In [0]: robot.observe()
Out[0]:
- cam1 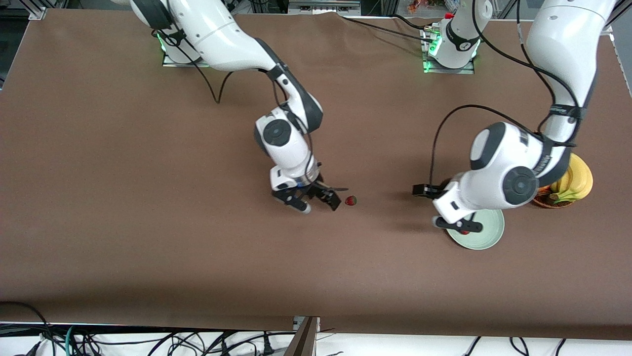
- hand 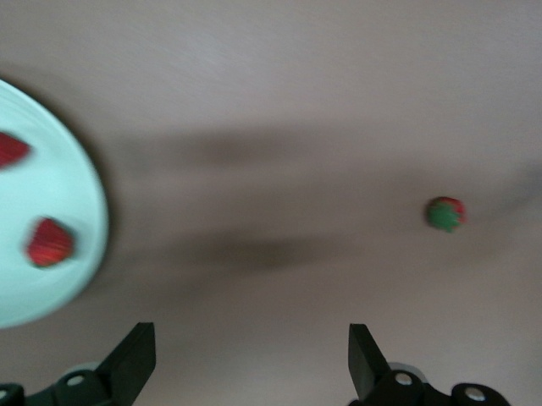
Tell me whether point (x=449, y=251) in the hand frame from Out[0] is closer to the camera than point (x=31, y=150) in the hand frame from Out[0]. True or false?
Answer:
false
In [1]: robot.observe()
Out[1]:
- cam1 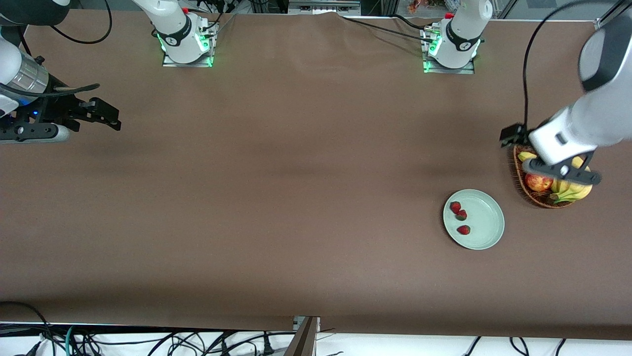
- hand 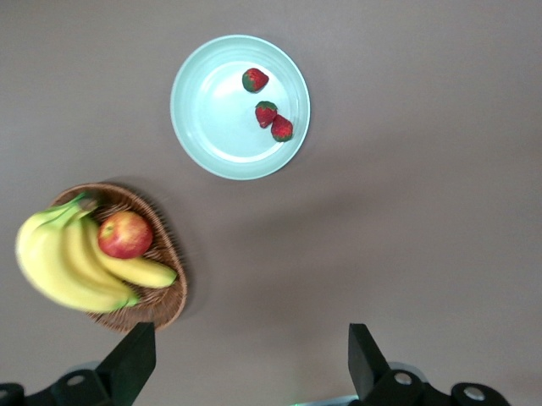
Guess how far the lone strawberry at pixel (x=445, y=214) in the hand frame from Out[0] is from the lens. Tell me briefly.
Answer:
I'd say 11.9 in.
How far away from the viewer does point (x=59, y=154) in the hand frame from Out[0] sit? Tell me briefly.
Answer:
9.6 in or so.
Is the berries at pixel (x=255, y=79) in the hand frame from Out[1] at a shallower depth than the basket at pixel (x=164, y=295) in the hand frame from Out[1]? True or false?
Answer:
true
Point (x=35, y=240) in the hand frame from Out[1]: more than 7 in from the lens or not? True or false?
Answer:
true
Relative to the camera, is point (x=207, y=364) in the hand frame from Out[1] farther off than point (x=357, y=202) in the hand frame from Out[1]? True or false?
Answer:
true
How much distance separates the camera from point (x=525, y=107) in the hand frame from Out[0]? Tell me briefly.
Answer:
Depth: 11.9 in.
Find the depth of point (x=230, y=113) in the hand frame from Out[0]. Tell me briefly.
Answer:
10.4 in from the camera.
